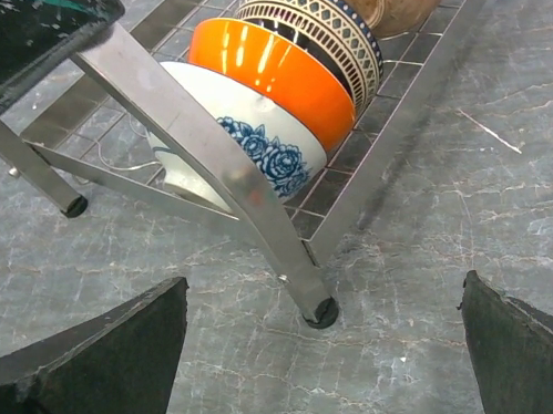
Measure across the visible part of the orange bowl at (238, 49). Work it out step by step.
Real size ≈ 10.7 cm
Edge pixels: (198, 25), (353, 124)
Apparent size = sqrt((353 - 198)^2 + (124 - 25)^2) = 184 px
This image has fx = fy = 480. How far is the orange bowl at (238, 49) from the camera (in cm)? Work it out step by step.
Depth = focal length * real size / apparent size = 480 * 10.7 / 184 = 27.9 cm
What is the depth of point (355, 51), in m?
0.29
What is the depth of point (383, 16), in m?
0.35
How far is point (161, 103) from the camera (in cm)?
17.8
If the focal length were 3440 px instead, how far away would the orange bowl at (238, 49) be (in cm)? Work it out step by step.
Depth = focal length * real size / apparent size = 3440 * 10.7 / 184 = 200.0 cm
